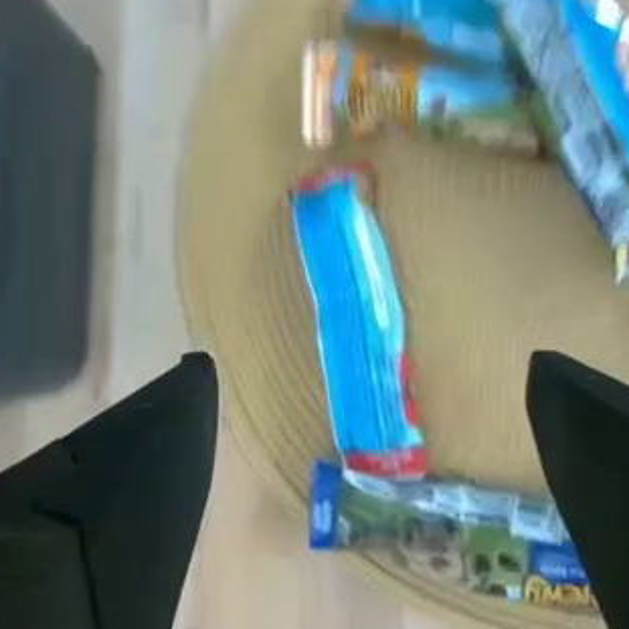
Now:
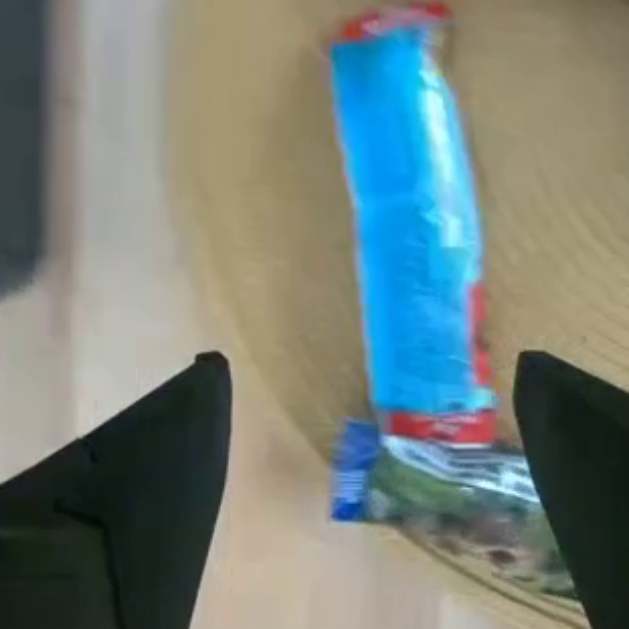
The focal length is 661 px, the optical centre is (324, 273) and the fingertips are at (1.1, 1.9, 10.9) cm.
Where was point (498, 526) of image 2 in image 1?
[435, 537]
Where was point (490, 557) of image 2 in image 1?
[431, 562]
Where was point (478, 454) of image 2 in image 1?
[414, 483]
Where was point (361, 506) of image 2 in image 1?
[330, 533]
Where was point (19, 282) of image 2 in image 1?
[66, 381]
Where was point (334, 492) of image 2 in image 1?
[311, 525]
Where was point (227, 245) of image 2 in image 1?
[228, 348]
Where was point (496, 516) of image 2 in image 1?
[433, 529]
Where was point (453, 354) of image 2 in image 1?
[390, 405]
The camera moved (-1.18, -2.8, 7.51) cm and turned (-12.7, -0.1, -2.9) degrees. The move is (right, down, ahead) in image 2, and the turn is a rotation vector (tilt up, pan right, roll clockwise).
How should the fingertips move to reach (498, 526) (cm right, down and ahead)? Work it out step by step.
Same point in image 1: (435, 537)
Lens distortion: small
With the camera's turn undone = (435, 537) rotated by (12.7, 0.1, 2.9) degrees = (420, 384)
Disparity in y = 384 - 526 = -142 px
Pixels from centre = 384 - 273 = 111 px
Depth = (focal length × move down - pixels from centre × move ahead) / disparity = (661 × (-2.8) - 111 × 7.51) / (-142) = (-1850.8 - 833.61) / (-142) = -2684.41 / (-142) = 18.9 cm
Right of the camera = (x - centre x) × depth / focal length = (498 - 324) × 18.9 / 661 = 5.0 cm
Down from the camera = (y - centre y) × depth / focal length = (526 - 273) × 18.9 / 661 = 7.2 cm
Offset = (right, down, depth) - fingertips = (5.0, 7.2, 18.9) - (1.1, 1.9, 10.9) = (3.9, 5.3, 8.0) cm
Would the fingertips close on that exact spot? no
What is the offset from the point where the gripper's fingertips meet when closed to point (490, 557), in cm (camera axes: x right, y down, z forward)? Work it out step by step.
Same point in image 1: (431, 562)
Lens distortion: small
With the camera's turn undone = (431, 562) rotated by (12.7, 0.1, 2.9) degrees = (415, 405)
Disparity in y = 405 - 557 = -152 px
Pixels from centre = 405 - 273 = 132 px
Depth = (focal length × move down - pixels from centre × move ahead) / disparity = (661 × (-2.8) - 132 × 7.51) / (-152) = (-1850.8 - 991.32) / (-152) = -2842.12 / (-152) = 18.7 cm
Right of the camera = (x - centre x) × depth / focal length = (490 - 324) × 18.7 / 661 = 4.7 cm
Down from the camera = (y - centre y) × depth / focal length = (557 - 273) × 18.7 / 661 = 8.0 cm
Offset = (right, down, depth) - fingertips = (4.7, 8.0, 18.7) - (1.1, 1.9, 10.9) = (3.6, 6.1, 7.8) cm
Would the fingertips close on that exact spot? no
